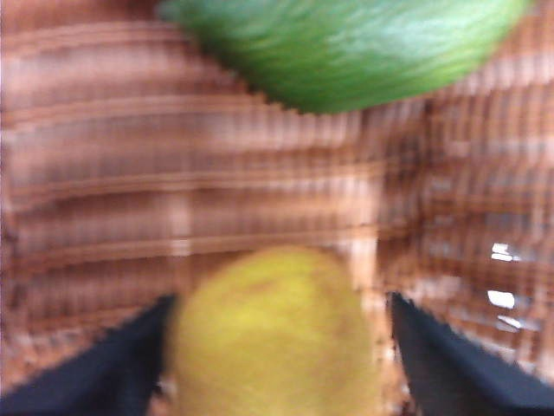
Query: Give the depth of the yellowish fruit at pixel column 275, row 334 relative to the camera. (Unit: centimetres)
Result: Around 8.6 cm
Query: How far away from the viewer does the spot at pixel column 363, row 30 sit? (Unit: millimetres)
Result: Around 80 mm
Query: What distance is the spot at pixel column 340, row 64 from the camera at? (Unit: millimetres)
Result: Around 85 mm
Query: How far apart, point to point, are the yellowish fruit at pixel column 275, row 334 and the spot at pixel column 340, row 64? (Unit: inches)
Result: Around 2.4 in
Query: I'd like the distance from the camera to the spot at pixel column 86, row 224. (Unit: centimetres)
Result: Around 12.4 cm
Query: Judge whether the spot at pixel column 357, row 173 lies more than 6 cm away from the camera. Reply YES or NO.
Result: YES
